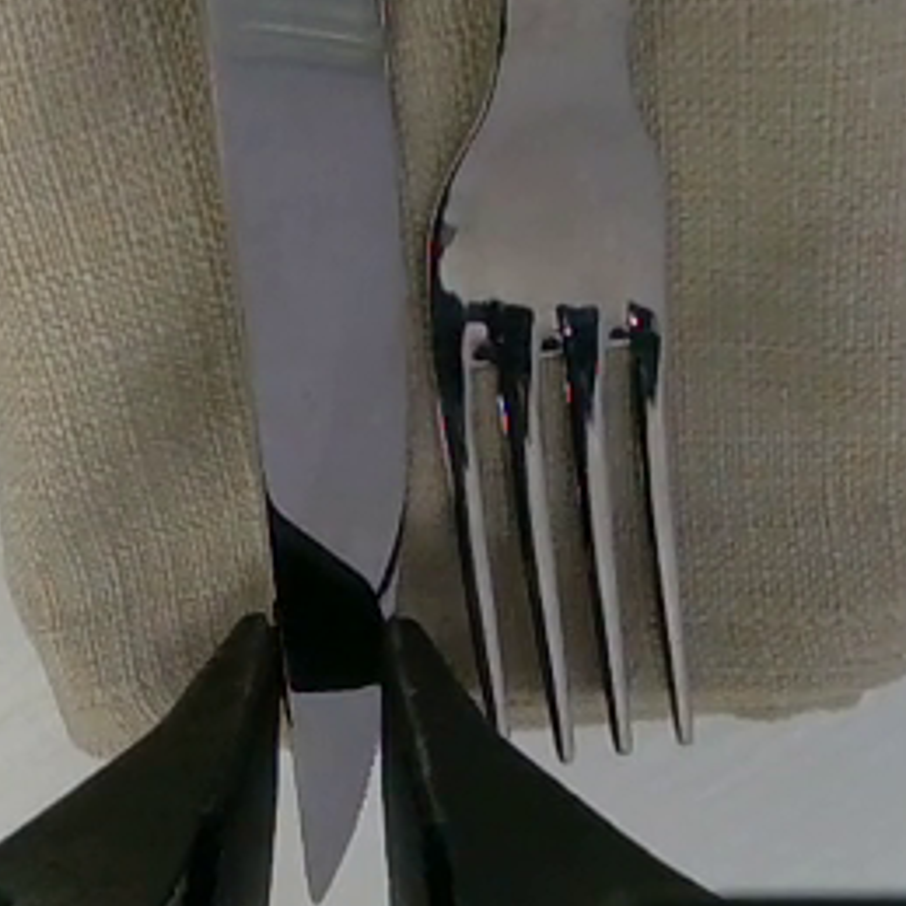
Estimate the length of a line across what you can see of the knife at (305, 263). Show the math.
Physical span: about 1.5 cm
Opposite edges: (240, 272), (403, 251)
Apparent span = sqrt((403 - 240)^2 + (272 - 251)^2) = 164 px
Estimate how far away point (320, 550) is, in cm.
14.1
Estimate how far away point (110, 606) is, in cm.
14.8
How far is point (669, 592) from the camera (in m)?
0.15
